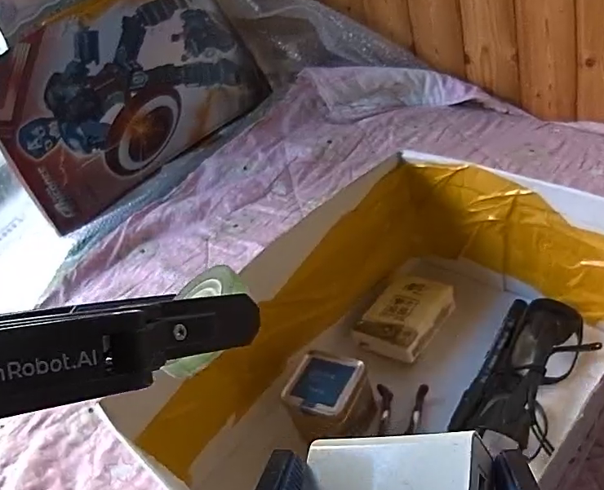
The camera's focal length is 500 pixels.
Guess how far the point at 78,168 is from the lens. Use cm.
75.0 cm

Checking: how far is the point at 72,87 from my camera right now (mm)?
730 mm

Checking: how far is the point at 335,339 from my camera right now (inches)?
16.0 in

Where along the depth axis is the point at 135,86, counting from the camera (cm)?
78.0 cm

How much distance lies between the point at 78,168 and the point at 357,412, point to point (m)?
0.632 m

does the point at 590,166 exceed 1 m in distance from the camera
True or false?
false

